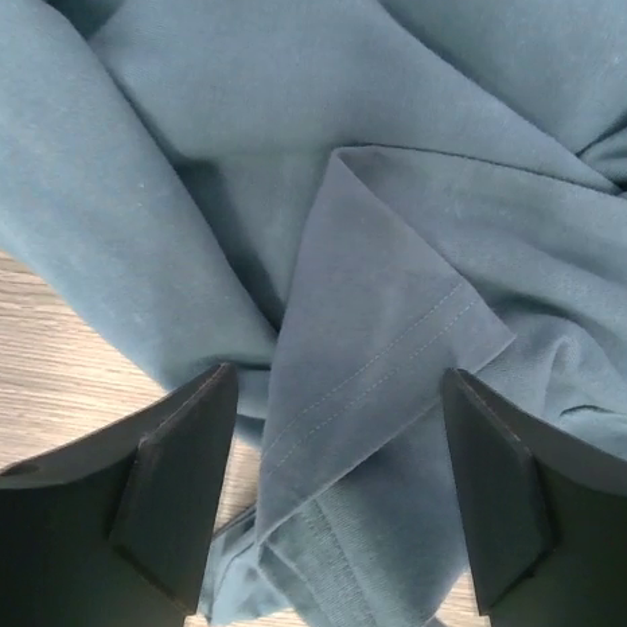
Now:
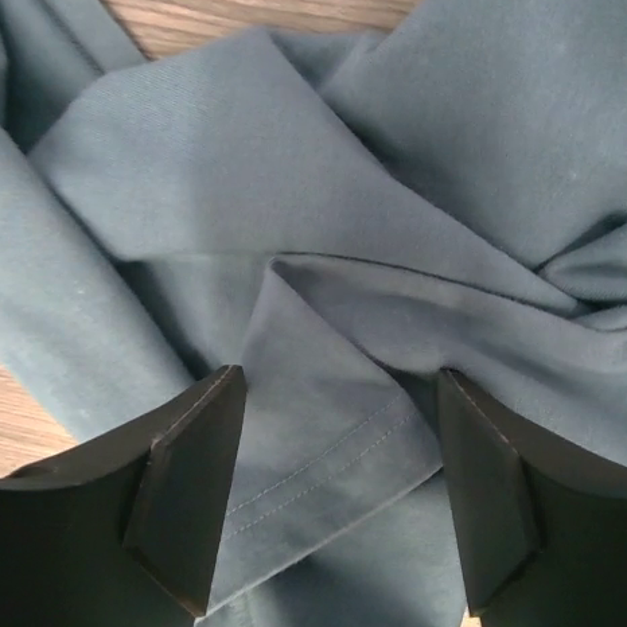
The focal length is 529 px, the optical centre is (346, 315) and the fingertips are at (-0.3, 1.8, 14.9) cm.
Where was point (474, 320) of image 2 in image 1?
[526, 203]
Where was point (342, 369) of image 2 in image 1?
[404, 259]
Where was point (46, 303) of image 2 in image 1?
[103, 199]
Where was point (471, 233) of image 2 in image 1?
[522, 120]
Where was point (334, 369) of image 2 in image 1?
[396, 260]
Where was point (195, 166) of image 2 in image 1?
[266, 54]
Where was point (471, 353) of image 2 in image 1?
[522, 235]
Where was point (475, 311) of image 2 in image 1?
[527, 193]
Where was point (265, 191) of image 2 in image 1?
[328, 85]
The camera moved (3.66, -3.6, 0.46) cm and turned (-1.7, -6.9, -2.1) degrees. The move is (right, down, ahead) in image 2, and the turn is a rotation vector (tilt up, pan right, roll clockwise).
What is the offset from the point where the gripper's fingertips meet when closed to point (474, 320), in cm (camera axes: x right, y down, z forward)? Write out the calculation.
Same point in image 1: (526, 203)
Lens distortion: small
With the camera's turn undone = (526, 203) rotated by (1.7, 6.9, 2.1) degrees = (607, 189)
Shift in x = 607 - 474 = 133 px
Pixels from centre = 607 - 346 = 261 px
Depth = (focal length * move right - pixels from centre * move ahead) / shift = (529 * 3.66 - 261 * 0.46) / 133 = (1936.14 - 120.06) / 133 = 1816.08 / 133 = 13.7 cm
Right of the camera = (x - centre x) * depth / focal length = (474 - 346) * 13.7 / 529 = 3.3 cm
Down from the camera = (y - centre y) * depth / focal length = (320 - 315) * 13.7 / 529 = 0.1 cm
Offset = (right, down, depth) - fingertips = (3.3, 0.1, 13.7) - (-0.3, 1.8, 14.9) = (3.6, -1.7, -1.2) cm
Between the fingers? no
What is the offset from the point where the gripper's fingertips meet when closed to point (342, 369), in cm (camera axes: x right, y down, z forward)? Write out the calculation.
Same point in image 1: (404, 259)
Lens distortion: small
With the camera's turn undone = (404, 259) rotated by (1.7, 6.9, 2.1) degrees = (472, 245)
Shift in x = 472 - 342 = 130 px
Pixels from centre = 472 - 346 = 126 px
Depth = (focal length * move right - pixels from centre * move ahead) / shift = (529 * 3.66 - 126 * 0.46) / 130 = (1936.14 - 57.96) / 130 = 1878.18 / 130 = 14.4 cm
Right of the camera = (x - centre x) * depth / focal length = (342 - 346) * 14.4 / 529 = -0.1 cm
Down from the camera = (y - centre y) * depth / focal length = (369 - 315) * 14.4 / 529 = 1.5 cm
Offset = (right, down, depth) - fingertips = (-0.1, 1.5, 14.4) - (-0.3, 1.8, 14.9) = (0.2, -0.3, -0.5) cm
Between the fingers? yes
